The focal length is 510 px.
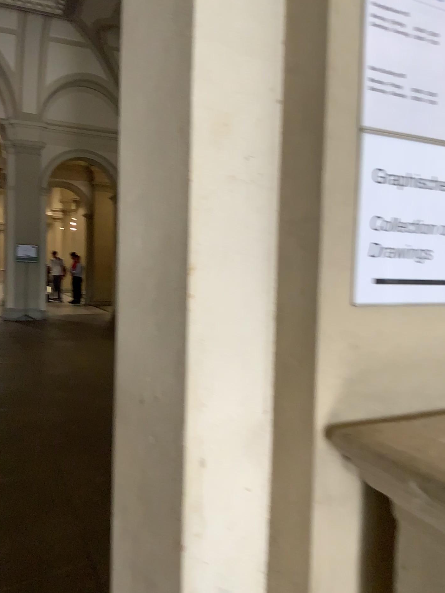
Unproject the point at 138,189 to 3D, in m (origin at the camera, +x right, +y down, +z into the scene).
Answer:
(-0.19, -0.25, 1.17)

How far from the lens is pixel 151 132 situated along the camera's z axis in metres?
1.20

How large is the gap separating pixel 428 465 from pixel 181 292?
0.51 meters

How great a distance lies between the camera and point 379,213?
885mm

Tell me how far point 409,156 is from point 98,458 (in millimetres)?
3022

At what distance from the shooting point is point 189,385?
0.96 meters

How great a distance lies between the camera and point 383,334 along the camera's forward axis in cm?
91

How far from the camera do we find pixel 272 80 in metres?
0.95

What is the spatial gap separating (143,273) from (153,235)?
0.29ft

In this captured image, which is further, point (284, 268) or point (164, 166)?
point (164, 166)

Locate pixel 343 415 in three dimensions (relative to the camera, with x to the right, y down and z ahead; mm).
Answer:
(211, 208, 885)

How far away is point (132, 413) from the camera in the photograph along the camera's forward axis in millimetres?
1156

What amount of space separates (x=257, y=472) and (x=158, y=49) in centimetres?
84

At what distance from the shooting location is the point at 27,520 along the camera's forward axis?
2561mm

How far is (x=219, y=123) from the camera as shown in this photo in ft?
3.03

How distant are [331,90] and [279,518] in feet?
2.58

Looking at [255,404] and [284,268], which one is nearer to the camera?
[284,268]

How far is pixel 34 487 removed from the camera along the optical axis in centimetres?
294

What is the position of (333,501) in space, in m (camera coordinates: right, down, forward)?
(0.20, 0.37, 0.92)

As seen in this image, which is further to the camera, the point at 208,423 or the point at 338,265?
the point at 208,423

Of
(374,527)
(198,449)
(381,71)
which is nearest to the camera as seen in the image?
(374,527)

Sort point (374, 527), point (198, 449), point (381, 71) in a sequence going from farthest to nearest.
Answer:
point (198, 449)
point (381, 71)
point (374, 527)

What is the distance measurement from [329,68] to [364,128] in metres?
0.12
